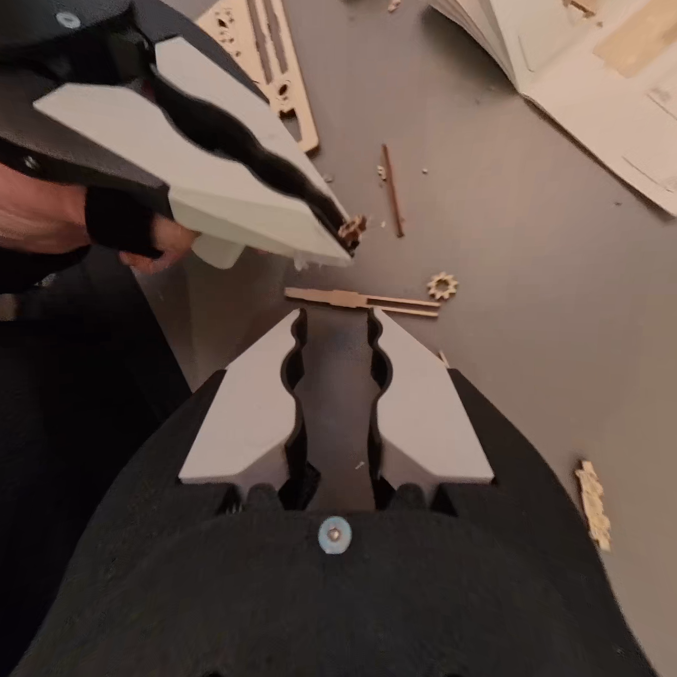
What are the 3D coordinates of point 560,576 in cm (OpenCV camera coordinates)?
(3.8, 4.0, 4.8)

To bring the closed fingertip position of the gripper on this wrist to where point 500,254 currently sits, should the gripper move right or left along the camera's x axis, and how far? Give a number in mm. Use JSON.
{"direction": "right", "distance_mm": 78}

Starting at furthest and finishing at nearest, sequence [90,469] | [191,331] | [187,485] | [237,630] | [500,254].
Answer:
[191,331] > [90,469] > [500,254] > [187,485] > [237,630]

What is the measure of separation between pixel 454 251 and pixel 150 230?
0.136 metres

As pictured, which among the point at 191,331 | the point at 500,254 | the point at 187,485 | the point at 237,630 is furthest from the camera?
the point at 191,331

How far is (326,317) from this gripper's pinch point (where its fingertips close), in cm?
1.9

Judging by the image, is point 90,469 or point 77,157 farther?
point 90,469

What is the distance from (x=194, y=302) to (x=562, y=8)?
25.0 cm

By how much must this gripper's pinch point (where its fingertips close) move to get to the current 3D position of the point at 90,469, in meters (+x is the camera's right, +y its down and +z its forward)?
(-0.143, 0.090, 0.011)

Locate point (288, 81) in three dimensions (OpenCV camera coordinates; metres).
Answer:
(-0.033, -0.171, 0.189)

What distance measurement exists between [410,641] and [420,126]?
0.664 feet

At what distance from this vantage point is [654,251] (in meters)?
0.116

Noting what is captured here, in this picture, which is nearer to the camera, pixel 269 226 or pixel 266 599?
pixel 266 599

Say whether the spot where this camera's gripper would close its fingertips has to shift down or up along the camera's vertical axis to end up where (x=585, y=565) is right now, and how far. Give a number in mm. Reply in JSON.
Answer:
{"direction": "down", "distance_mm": 54}

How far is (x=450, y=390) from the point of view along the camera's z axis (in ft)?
0.280

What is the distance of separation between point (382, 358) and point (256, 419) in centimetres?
4.8

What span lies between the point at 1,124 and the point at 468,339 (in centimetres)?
17.6

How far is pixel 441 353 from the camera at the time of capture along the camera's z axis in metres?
0.142

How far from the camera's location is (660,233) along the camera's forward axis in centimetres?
11.6

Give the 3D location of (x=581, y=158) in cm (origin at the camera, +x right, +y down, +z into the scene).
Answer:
(11.0, -8.1, 12.9)

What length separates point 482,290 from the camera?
0.455ft

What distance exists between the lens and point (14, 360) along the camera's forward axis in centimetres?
17.6

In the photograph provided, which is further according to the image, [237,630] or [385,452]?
[385,452]

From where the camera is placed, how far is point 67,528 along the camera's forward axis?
142 mm

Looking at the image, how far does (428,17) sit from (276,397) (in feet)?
0.740

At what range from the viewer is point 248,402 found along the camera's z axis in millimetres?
80

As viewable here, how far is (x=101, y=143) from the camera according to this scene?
0.083m
